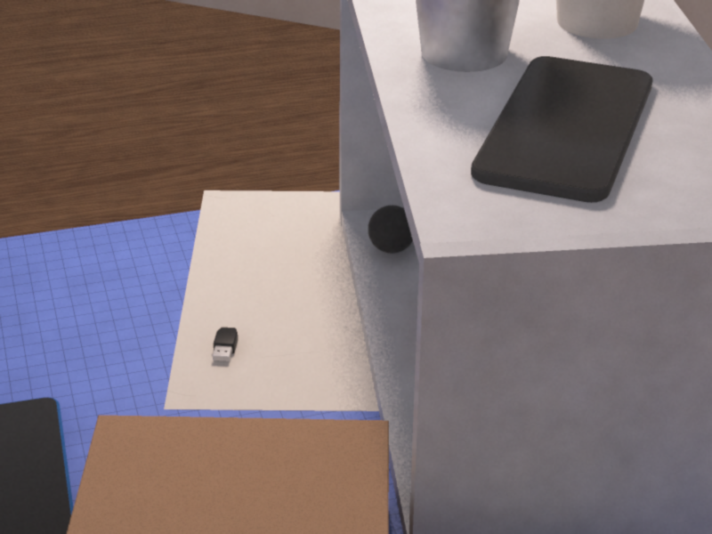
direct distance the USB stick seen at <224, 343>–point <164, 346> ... 4.6cm
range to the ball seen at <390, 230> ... 108.3cm
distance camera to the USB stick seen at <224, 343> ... 101.5cm
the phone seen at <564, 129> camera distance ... 81.5cm
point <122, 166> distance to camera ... 298.5cm
